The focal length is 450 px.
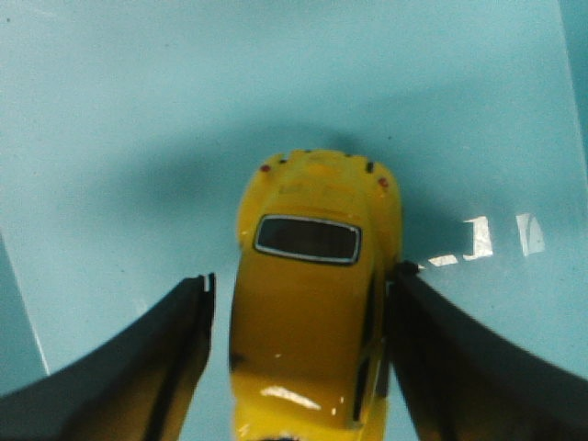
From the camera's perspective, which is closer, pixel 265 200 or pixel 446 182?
pixel 265 200

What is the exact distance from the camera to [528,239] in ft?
0.526

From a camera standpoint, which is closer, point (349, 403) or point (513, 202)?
point (349, 403)

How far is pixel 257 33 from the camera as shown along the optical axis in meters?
0.163

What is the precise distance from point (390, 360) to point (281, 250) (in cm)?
4.7

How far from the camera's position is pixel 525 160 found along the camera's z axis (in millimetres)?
157

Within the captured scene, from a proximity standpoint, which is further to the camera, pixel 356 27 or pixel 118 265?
pixel 118 265

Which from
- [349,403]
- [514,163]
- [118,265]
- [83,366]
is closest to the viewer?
[83,366]

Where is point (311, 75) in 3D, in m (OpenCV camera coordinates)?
(0.006, -0.045, 0.162)

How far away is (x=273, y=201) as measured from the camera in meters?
0.120

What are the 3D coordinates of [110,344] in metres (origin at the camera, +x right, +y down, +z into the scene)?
(-0.034, 0.027, 0.084)

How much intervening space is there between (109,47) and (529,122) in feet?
0.503

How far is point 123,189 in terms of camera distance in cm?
17.7

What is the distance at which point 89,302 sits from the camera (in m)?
0.185

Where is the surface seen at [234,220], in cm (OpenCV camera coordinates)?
(-2.3, 0.8, 17.3)

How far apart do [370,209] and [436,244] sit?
0.051 meters

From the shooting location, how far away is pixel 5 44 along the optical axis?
0.574 feet

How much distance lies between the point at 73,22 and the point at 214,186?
0.081 m

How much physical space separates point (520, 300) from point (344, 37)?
0.113 metres

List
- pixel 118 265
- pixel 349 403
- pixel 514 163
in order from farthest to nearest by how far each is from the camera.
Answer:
1. pixel 118 265
2. pixel 514 163
3. pixel 349 403

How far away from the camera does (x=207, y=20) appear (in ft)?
0.539

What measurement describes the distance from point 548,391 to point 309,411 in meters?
0.055

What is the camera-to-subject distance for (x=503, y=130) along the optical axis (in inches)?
6.16
